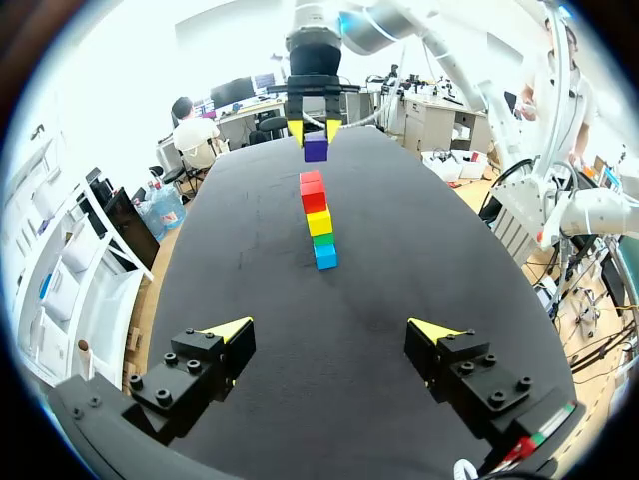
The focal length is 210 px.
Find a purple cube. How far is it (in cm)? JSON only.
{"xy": [316, 142], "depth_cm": 24.6}
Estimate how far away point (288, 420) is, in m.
0.177
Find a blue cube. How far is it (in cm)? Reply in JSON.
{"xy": [324, 252], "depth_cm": 30.8}
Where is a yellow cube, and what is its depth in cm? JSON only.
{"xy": [320, 225], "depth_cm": 27.7}
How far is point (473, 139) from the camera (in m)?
1.777
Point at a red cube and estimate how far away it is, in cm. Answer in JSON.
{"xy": [312, 190], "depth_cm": 26.3}
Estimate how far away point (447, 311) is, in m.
0.254
